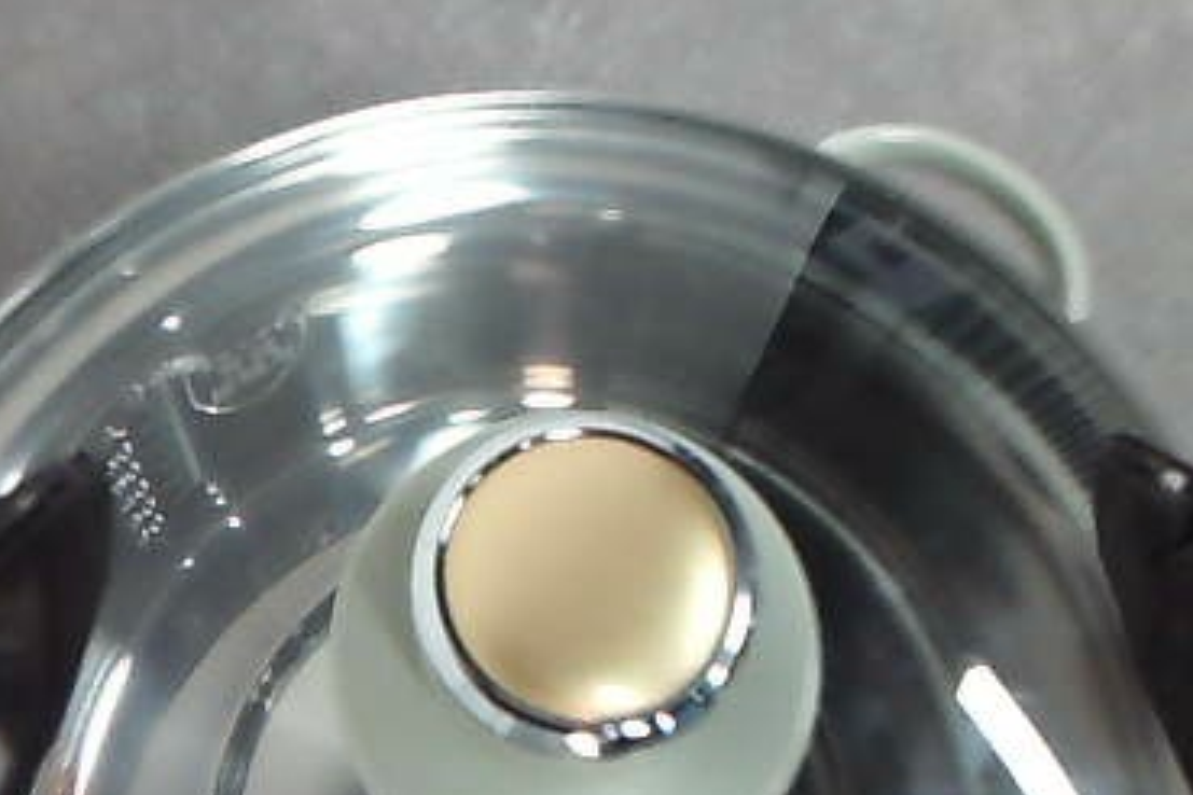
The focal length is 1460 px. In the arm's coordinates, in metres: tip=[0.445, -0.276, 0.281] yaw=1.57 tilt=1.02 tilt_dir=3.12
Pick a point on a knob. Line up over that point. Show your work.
Knob: at (583, 660)
Spot straight below the gripper: (583, 737)
Gap right in the image ≈ 0.000 m
Gap up in the image ≈ 0.010 m
Image right, in the arm's axes = (cos(yaw), sin(yaw)) = (cos(1.57), sin(1.57)) = (0.001, 1.000)
Image up, in the arm's axes = (-sin(yaw), cos(yaw)) = (-1.000, 0.001)
Move = gap right × image right + gap up × image up = 0.000 × (0.001, 1.000) + 0.010 × (-1.000, 0.001) = (-0.010, 0.000) m
Goal = tip + move = (0.445, -0.276) + (-0.010, 0.000) = (0.435, -0.276) m
Length of the move = √((-0.010)² + 0.000²) = 0.010 m
Lined up before moving (within 0.02 m)? 0.010 < 0.02, so yes
